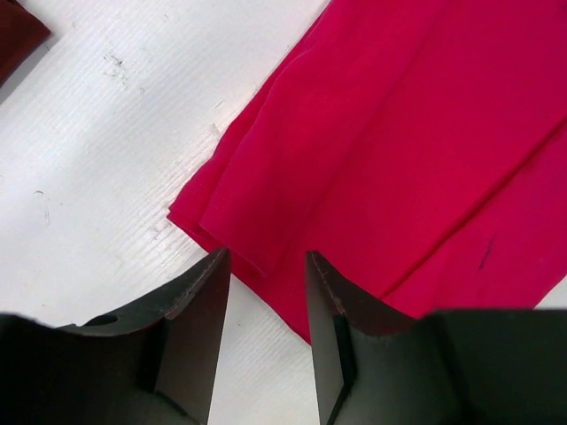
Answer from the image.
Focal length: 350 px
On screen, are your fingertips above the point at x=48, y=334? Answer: yes
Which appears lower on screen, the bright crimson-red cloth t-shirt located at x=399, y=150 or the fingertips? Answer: the fingertips
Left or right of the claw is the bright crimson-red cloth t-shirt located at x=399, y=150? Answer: right
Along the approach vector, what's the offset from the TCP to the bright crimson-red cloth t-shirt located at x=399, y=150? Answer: approximately 3.7 inches
